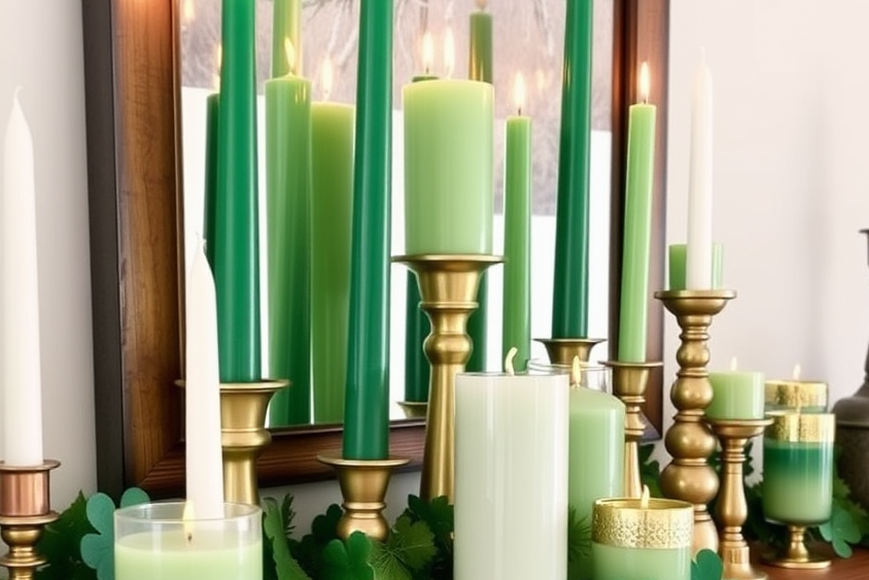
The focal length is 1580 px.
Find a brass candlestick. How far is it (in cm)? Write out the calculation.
Pixel: (691, 409)
Edge pixels: (694, 290), (694, 553)
Size in pixels = 553 - 290 = 263 px
Actual size ~ 16.2 cm
Depth = focal length * actual size / size in pixels = 1580 * 16.2 / 263 = 97.3 cm
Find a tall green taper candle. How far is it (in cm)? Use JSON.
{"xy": [374, 166], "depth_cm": 78.6}
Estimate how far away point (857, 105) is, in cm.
131.6
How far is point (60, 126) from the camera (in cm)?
82.0
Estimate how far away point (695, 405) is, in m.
0.969
